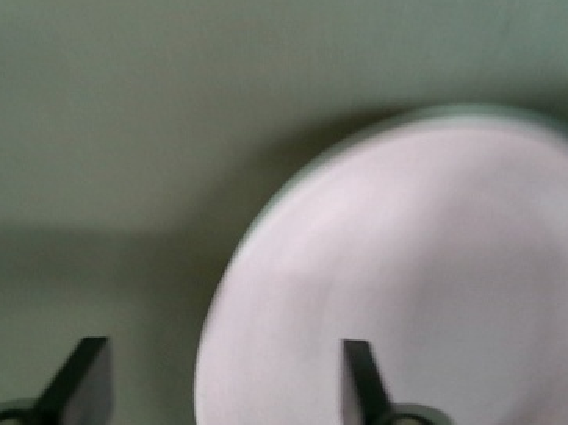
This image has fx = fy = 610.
In the photo, the pink plate at (445, 297) is found to the right of the gripper.
Along where the gripper points, the separation between its tips and the pink plate at (445, 297) is 3 inches.
